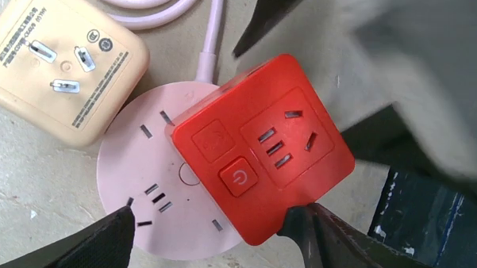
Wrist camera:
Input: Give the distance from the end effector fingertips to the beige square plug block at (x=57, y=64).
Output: 0.092 metres
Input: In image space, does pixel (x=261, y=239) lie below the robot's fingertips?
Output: yes
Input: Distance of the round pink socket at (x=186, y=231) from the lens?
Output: 0.165 metres
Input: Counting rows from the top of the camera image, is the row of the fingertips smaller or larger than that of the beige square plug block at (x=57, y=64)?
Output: larger
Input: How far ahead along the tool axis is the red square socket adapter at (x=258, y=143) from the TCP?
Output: 0.011 metres
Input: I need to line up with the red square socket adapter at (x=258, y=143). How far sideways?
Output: 0.015 metres right
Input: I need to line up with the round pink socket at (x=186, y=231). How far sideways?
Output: 0.018 metres left
